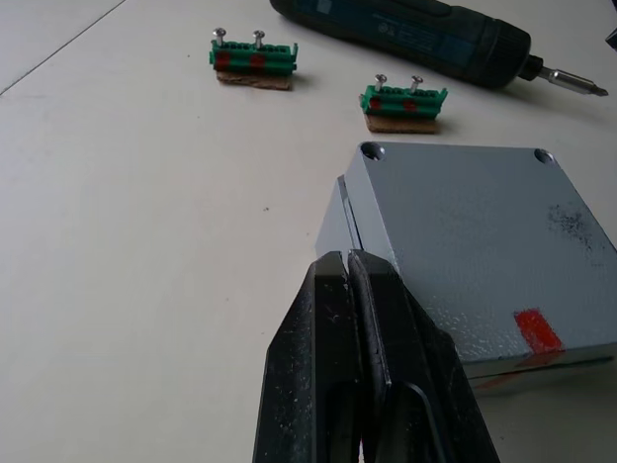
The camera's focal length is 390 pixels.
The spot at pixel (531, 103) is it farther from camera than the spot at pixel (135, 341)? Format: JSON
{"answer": true}
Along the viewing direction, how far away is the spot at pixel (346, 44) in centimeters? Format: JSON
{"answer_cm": 26.7}
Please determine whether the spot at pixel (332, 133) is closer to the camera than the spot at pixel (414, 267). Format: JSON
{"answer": false}
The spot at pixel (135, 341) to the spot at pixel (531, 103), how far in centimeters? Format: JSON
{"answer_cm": 28.6}
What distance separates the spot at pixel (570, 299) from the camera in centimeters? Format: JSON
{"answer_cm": 10.3}
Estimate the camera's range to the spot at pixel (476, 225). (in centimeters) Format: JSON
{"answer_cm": 11.1}
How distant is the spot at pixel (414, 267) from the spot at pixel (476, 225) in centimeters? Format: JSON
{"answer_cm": 2.7}
